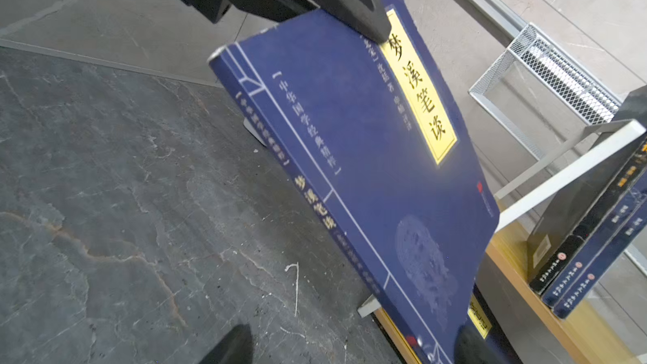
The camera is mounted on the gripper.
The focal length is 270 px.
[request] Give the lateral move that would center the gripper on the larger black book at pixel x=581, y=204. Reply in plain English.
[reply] 22.2 cm to the right to line up with the larger black book at pixel x=581, y=204.
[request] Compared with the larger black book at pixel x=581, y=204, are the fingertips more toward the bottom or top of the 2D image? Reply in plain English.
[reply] The fingertips are nearer the bottom of the 2D image than the larger black book at pixel x=581, y=204.
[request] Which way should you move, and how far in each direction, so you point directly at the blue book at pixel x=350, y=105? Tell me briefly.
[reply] 0.1 cm to the right and 5.6 cm up.
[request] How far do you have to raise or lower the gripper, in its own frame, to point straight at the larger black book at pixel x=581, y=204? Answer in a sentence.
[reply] The up/down offset of the larger black book at pixel x=581, y=204 from the tool axis, in gripper coordinates, is 5.0 cm down.
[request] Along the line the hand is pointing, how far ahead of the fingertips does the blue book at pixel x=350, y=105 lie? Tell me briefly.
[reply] Approx. 8.0 cm.
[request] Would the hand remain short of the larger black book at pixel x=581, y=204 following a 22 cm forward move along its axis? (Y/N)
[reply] N.
